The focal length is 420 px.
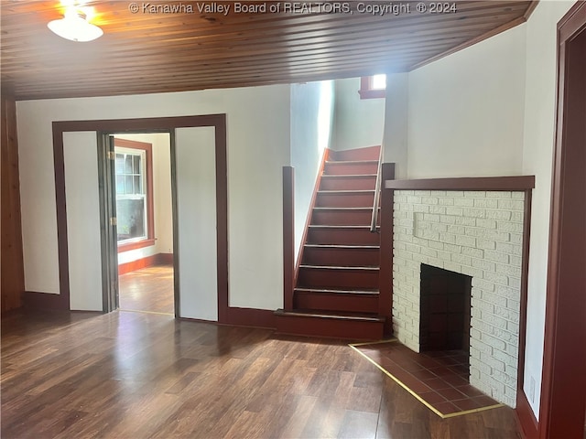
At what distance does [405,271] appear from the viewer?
3639mm

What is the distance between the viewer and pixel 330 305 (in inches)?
158

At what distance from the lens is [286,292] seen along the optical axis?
402cm

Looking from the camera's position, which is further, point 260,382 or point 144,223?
point 144,223

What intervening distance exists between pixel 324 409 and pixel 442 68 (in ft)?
8.46

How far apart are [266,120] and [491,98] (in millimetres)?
1991

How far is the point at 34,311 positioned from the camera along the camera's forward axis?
15.3ft

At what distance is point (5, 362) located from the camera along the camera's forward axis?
330 centimetres

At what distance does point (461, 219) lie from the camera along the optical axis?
118 inches

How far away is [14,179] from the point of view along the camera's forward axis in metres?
4.64

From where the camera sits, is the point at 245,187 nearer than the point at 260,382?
No

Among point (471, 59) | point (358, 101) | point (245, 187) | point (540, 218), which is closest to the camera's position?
point (540, 218)

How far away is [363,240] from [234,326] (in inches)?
63.3

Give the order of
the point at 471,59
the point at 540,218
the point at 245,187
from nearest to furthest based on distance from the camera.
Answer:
the point at 540,218 → the point at 471,59 → the point at 245,187

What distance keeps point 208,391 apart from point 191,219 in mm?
1919

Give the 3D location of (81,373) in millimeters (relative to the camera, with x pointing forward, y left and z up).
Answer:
(3105, 1561, -1141)

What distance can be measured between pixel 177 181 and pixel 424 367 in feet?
9.42

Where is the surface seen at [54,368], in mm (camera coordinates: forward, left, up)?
(3203, 1820, -1135)

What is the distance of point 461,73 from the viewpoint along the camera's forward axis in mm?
2998

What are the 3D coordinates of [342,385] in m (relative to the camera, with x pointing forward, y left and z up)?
(2.90, -0.34, -1.15)

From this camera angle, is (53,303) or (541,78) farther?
(53,303)

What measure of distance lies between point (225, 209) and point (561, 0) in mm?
3053

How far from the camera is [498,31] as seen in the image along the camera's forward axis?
2656mm
